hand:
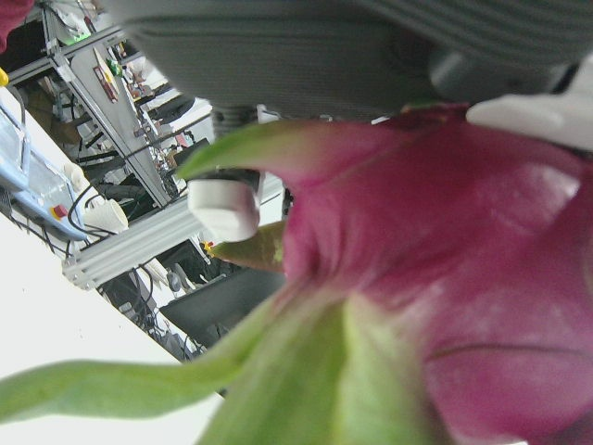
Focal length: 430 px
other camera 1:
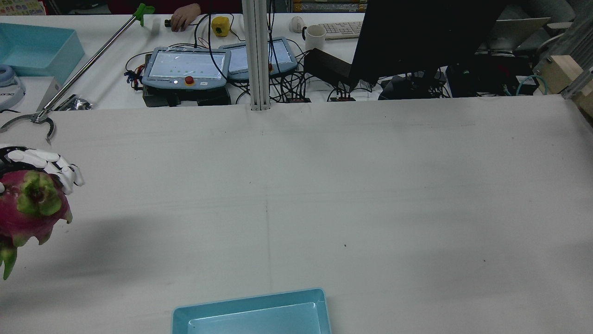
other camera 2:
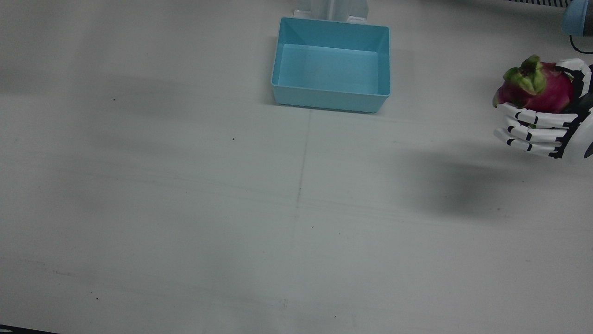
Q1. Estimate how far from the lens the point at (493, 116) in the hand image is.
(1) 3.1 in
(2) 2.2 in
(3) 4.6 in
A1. 1

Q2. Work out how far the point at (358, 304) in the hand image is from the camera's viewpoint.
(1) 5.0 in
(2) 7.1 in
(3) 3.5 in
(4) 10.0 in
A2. 3

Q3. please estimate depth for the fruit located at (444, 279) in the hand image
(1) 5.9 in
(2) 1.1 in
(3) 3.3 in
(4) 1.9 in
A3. 3

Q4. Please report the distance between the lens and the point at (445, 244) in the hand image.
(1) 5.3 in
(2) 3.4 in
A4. 2

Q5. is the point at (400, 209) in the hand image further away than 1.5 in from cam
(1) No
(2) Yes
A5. 2

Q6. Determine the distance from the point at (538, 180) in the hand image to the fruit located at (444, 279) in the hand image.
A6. 1.1 in

